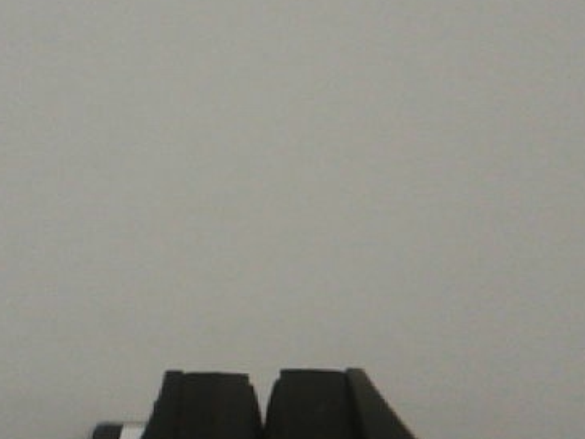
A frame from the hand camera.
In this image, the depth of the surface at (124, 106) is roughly 739 millimetres.
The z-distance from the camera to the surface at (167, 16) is 724 millimetres.
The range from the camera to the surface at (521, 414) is 783 millimetres.
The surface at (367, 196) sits 749 millimetres from the camera.
